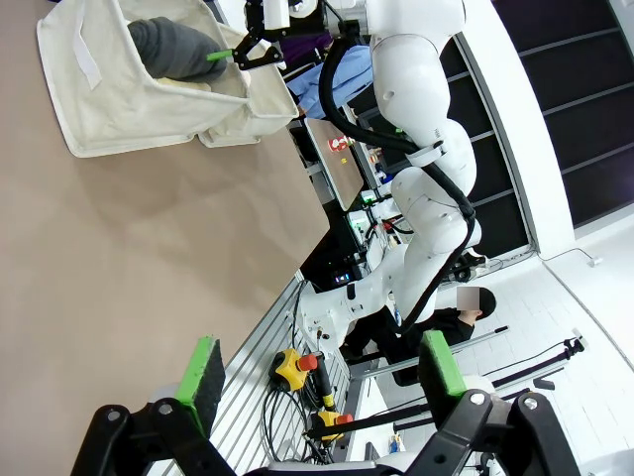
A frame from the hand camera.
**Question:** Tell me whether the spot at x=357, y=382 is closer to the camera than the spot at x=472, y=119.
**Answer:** Yep.

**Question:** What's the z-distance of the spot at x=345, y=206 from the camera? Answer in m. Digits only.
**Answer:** 2.08

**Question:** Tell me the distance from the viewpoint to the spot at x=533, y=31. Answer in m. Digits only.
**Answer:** 3.06

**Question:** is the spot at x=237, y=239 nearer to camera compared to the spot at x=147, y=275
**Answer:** Nope.

